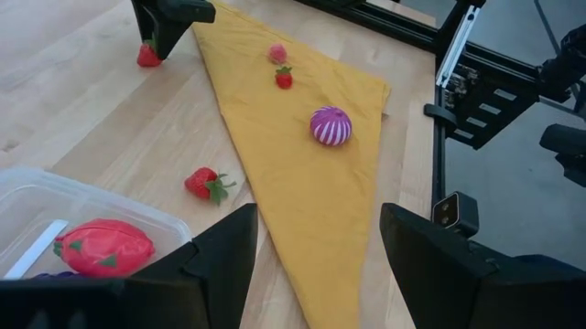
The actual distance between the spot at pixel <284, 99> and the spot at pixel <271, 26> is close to 199 mm.
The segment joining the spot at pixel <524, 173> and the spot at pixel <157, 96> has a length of 2034 mm.
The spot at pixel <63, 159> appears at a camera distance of 313 mm.
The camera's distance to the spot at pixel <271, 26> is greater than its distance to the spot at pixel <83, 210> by 277 mm.
